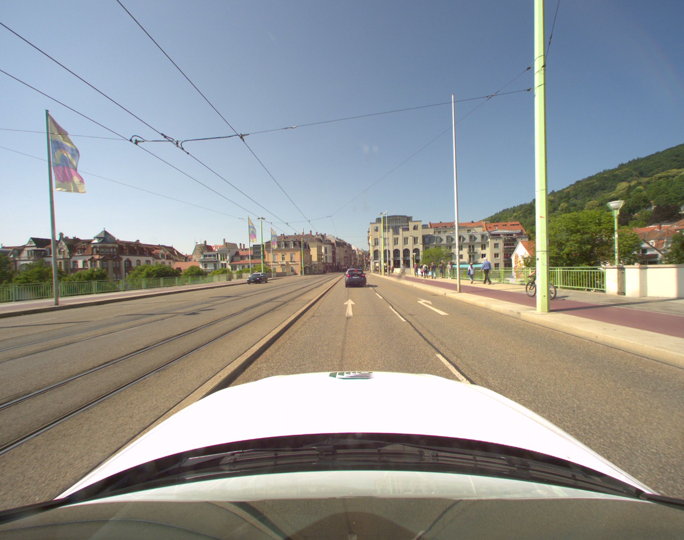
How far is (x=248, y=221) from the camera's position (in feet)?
135

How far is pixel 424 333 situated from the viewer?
612 centimetres

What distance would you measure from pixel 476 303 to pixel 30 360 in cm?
1194

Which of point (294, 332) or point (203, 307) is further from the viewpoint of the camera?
point (203, 307)

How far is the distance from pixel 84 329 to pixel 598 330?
12.3 m

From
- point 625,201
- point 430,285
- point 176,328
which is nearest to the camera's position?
point 176,328

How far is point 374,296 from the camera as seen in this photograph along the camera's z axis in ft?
47.8

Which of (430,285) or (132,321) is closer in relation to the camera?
(132,321)

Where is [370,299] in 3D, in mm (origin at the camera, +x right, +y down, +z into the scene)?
(1371, 1426, 12933)

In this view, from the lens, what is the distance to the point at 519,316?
7627 mm

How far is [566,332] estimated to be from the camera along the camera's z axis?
586 cm

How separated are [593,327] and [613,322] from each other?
0.83 m

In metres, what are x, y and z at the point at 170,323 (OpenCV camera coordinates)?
(-4.84, 1.50, 7.67)

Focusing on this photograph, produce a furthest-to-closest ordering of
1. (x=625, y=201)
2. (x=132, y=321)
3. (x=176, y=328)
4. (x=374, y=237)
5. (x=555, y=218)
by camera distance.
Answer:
(x=374, y=237), (x=555, y=218), (x=625, y=201), (x=132, y=321), (x=176, y=328)

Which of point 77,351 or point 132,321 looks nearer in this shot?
point 77,351

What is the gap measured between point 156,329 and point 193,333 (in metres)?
1.47

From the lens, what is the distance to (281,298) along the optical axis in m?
13.9

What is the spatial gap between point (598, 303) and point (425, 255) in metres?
64.4

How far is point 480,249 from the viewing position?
75138 millimetres

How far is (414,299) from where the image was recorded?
1278cm

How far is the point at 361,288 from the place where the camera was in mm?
20370

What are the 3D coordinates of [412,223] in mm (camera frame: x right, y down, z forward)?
(20377, -13277, 77528)

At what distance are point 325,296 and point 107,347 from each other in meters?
10.2
